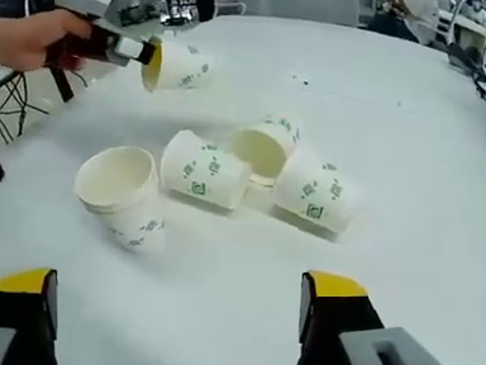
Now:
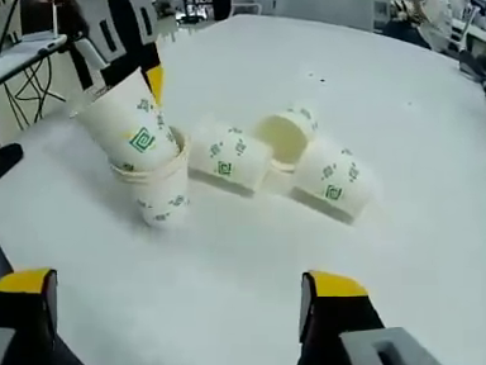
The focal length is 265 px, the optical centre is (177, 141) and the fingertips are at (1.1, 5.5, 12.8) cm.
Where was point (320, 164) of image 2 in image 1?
[301, 180]
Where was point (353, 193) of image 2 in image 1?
[336, 210]
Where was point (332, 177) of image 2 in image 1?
[313, 196]
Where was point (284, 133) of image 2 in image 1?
[262, 148]
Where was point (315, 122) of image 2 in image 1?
[296, 132]
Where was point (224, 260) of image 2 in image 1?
[201, 284]
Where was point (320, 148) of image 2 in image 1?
[301, 163]
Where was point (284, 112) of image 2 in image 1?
[262, 124]
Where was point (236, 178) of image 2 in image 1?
[211, 197]
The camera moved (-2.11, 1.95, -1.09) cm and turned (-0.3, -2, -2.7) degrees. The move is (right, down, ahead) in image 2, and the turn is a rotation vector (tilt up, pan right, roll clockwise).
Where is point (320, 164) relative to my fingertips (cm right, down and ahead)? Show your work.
Same point in image 1: (301, 180)
Lens distortion: too large to triangulate
Estimated depth ≈ 23.4 cm
Right of the camera ≈ 14.2 cm
Down from the camera ≈ 2.2 cm
Offset = (right, down, depth) - fingertips = (14.2, 2.2, 23.4) - (1.1, 5.5, 12.8) = (13.1, -3.3, 10.6) cm
Would closing now pinch that exact spot? no
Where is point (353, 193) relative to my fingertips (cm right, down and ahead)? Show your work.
Same point in image 1: (336, 210)
Lens distortion: too large to triangulate
Estimated depth ≈ 21.3 cm
Right of the camera ≈ 17.1 cm
Down from the camera ≈ 5.0 cm
Offset = (right, down, depth) - fingertips = (17.1, 5.0, 21.3) - (1.1, 5.5, 12.8) = (16.0, -0.5, 8.5) cm
Would closing now pinch that exact spot? no
